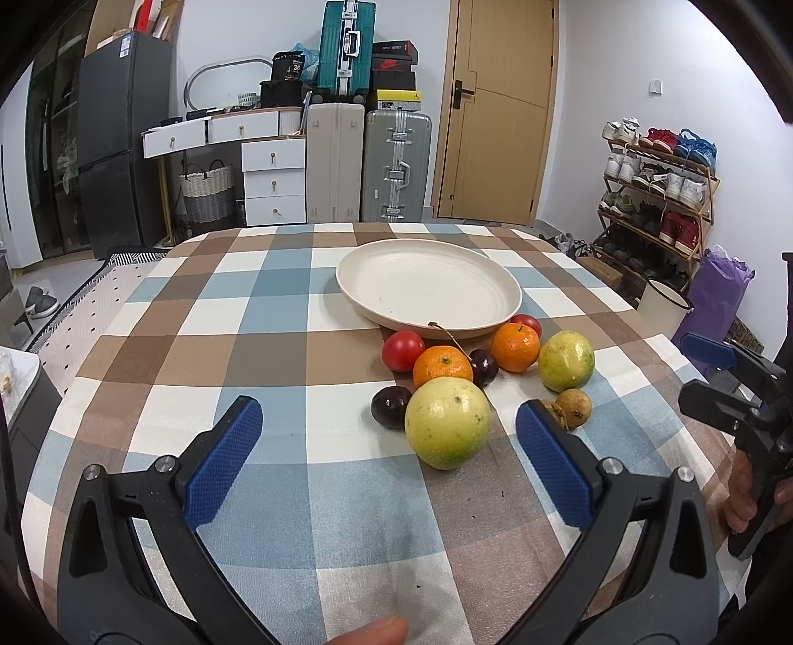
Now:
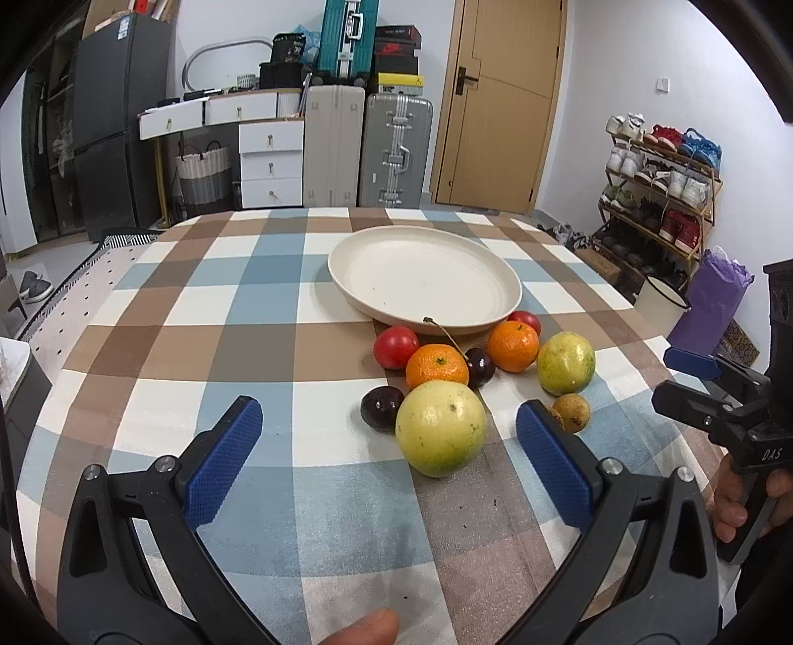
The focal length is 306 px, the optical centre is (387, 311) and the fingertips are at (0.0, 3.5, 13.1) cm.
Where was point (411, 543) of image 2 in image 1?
[422, 533]
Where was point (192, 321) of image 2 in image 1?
[205, 331]
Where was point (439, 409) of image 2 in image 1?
[446, 401]
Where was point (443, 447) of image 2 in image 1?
[450, 437]
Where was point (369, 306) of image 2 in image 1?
[377, 313]
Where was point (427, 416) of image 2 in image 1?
[434, 408]
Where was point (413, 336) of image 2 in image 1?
[419, 340]
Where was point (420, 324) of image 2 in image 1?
[426, 329]
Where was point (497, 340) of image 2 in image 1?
[500, 341]
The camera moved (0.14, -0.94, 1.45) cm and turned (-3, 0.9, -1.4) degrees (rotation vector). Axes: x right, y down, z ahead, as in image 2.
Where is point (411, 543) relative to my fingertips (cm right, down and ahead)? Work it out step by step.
Match in image 1: (422, 533)
Lens distortion: too large to triangulate
Estimated depth: about 14.3 cm
Right of the camera: about 1.4 cm
Down from the camera: about 13.7 cm
Offset = (right, down, depth) - fingertips = (1.4, 13.7, 14.3) - (0.0, 3.5, 13.1) = (1.4, 10.2, 1.2) cm
Between the fingers? no
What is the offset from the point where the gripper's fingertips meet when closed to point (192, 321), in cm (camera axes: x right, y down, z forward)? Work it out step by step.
Match in image 1: (205, 331)
Lens distortion: large, but it has little effect on this depth
Corrected for the turn = (205, 331) rotated by (3, -0.9, 1.4) degrees = (199, 311)
Disparity in y = 311 - 321 = -10 px
Pixels from centre = 311 - 311 = 0 px
Depth = (focal length * move down - pixels from centre * move ahead) / disparity = (306 * (-0.94) - 0 * 1.45) / (-10) = (-287.64 - 0) / (-10) = -287.64 / (-10) = 28.8 cm
Right of the camera: about -21.6 cm
Down from the camera: about 1.1 cm
Offset = (right, down, depth) - fingertips = (-21.6, 1.1, 28.8) - (0.0, 3.5, 13.1) = (-21.6, -2.4, 15.7) cm
Between the fingers? no
